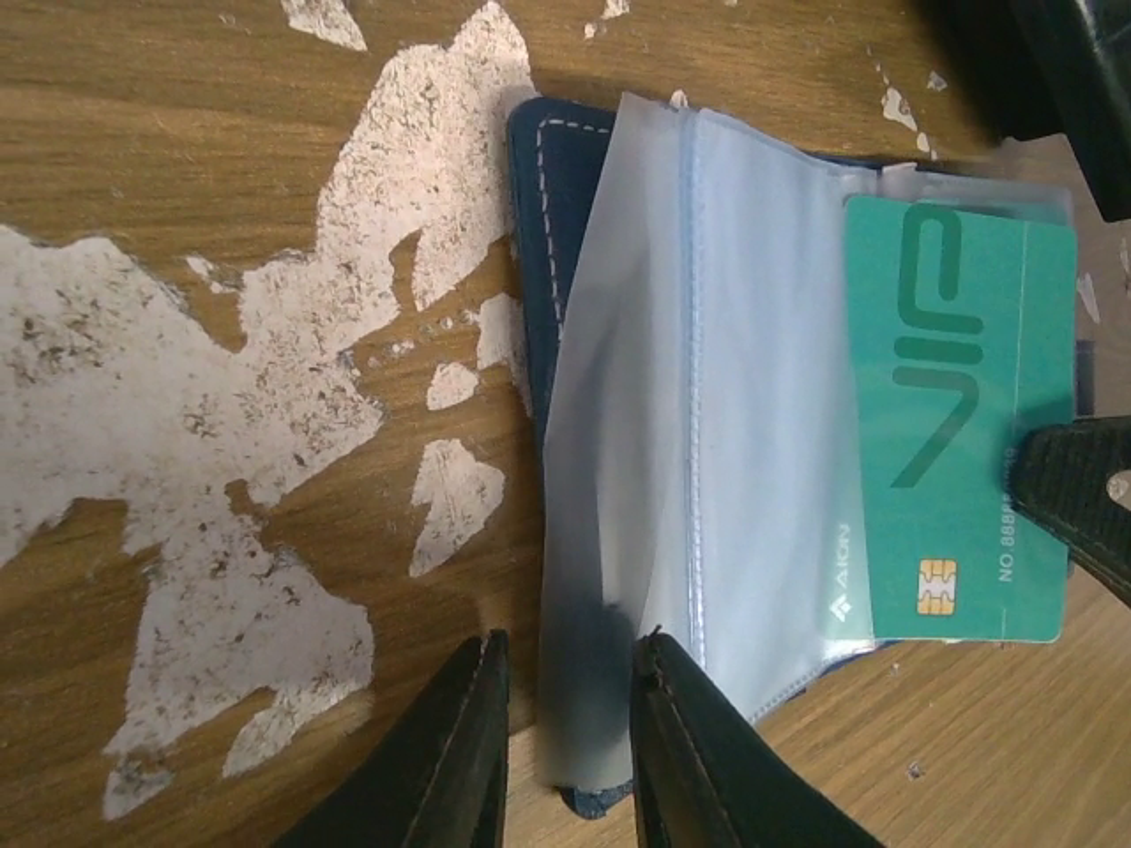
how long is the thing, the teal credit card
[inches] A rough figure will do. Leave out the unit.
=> 3
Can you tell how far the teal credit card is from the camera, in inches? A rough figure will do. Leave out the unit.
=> 5
